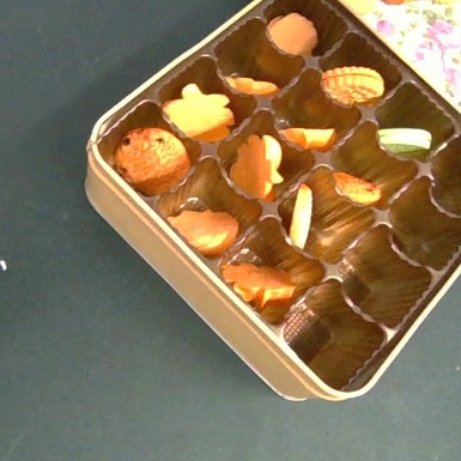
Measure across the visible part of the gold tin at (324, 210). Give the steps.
Physical size ~ 17.9 cm
Edges: (168, 66), (430, 309)
Size in the image = sqrt((430 - 168)**2 + (309 - 66)**2) = 357 px
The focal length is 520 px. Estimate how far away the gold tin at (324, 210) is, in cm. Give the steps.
Distance = focal length * physical size / size in the image = 520 * 17.9 / 357 = 26.1 cm
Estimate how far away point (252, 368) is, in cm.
28.2
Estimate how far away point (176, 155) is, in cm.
27.3
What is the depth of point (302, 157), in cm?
27.9
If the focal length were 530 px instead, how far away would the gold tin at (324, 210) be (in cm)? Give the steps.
Distance = focal length * physical size / size in the image = 530 * 17.9 / 357 = 26.6 cm
